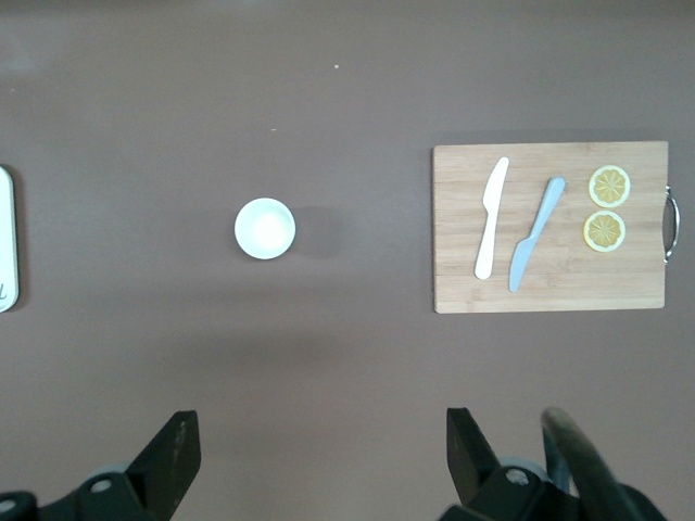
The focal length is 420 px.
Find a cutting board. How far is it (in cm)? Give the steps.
Location: (568, 277)
Endpoints: (434, 229), (662, 225)
Size in the image = √((662 - 434)² + (229 - 225)²) = 228 px
Actual size ≈ 33.2 cm
Distance from the camera = focal length · actual size / size in the image = 420 · 33.2 / 228 = 61.2 cm
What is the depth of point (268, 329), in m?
0.624
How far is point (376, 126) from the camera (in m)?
0.604
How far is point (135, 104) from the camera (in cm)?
60.5
